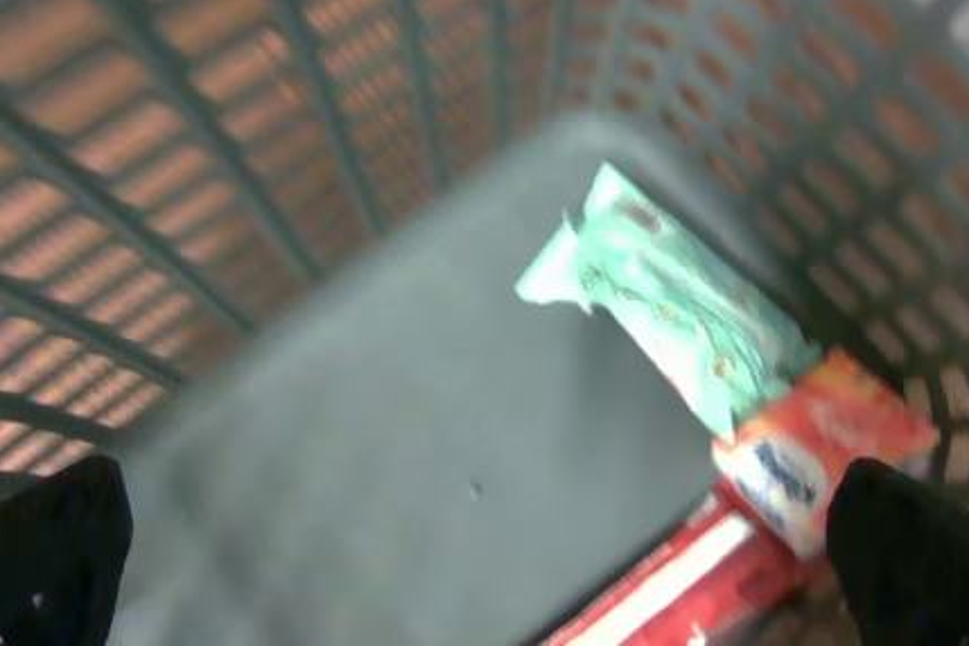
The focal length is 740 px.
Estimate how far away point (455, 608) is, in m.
0.303
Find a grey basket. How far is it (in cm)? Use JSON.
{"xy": [116, 102], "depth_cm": 18.2}
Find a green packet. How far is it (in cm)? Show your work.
Pixel: (629, 263)
Opposite edges: (560, 227), (784, 392)
Span in pixels = √((784 − 560)² + (392 − 227)²) = 278 px
Real span ≈ 11.9 cm
Distance = focal length × real span / span in pixels = 740 × 11.9 / 278 = 31.7 cm
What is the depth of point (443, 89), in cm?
27.6
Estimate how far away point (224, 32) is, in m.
0.187
